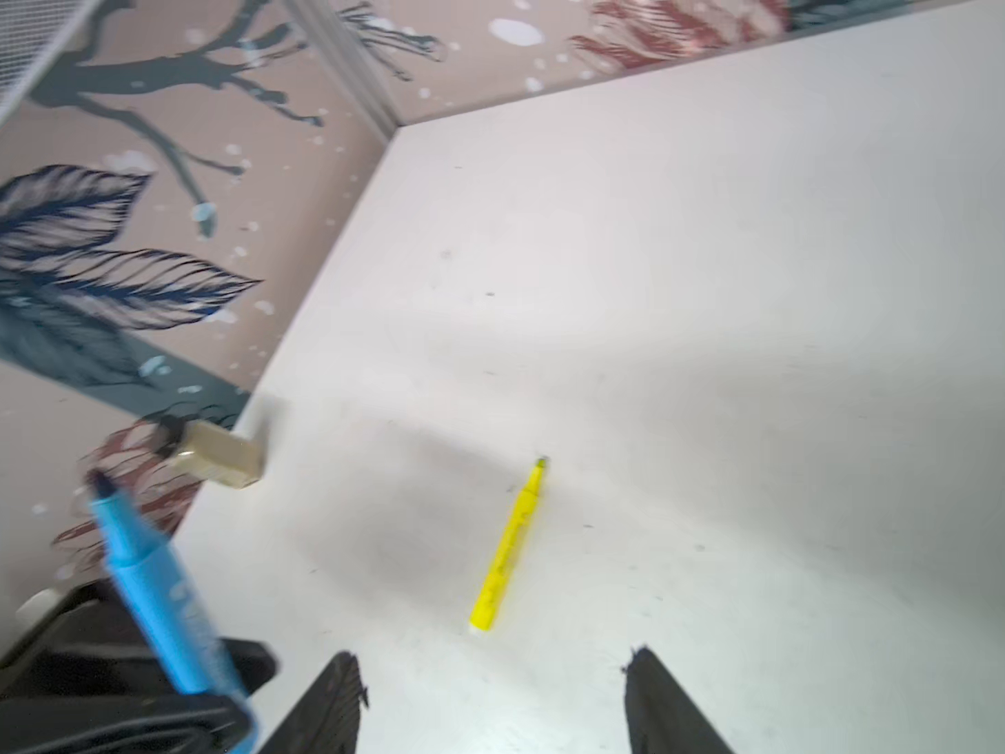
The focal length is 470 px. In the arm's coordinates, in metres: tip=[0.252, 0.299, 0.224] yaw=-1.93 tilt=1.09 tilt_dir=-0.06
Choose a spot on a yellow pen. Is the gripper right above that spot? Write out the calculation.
Yellow pen: at (509, 552)
Going straight down, the gripper lands at: (679, 692)
Gap right in the picture ≈ -0.098 m
Gap up in the picture ≈ 0.082 m
Picture right, in the arm's axes = (cos(yaw), sin(yaw)) = (cos(-1.93), sin(-1.93)) = (-0.352, -0.936)
Picture up, in the arm's axes = (-sin(yaw), cos(yaw)) = (0.936, -0.352)
Move = gap right * picture right + gap up * picture up = -0.098 * (-0.352, -0.936) + 0.082 * (0.936, -0.352) = (0.111, 0.063) m
New position = tip + move = (0.252, 0.299) + (0.111, 0.063) = (0.363, 0.362) m
Distance to move = sqrt(0.111^2 + 0.063^2) = 0.128 m
Lined up (within 0.02 m)? 0.128 >= 0.02, so no
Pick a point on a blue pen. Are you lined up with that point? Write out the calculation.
Blue pen: at (156, 595)
Going straight down, the gripper lands at: (679, 692)
Gap right in the picture ≈ -0.136 m
Gap up in the picture ≈ 0.026 m
Picture right, in the arm's axes = (cos(yaw), sin(yaw)) = (cos(-1.93), sin(-1.93)) = (-0.352, -0.936)
Picture up, in the arm's axes = (-sin(yaw), cos(yaw)) = (0.936, -0.352)
Move = gap right * picture right + gap up * picture up = -0.136 * (-0.352, -0.936) + 0.026 * (0.936, -0.352) = (0.072, 0.118) m
New position = tip + move = (0.252, 0.299) + (0.072, 0.118) = (0.324, 0.417) m
Distance to move = sqrt(0.072^2 + 0.118^2) = 0.138 m
Lined up (within 0.02 m)? 0.138 >= 0.02, so no
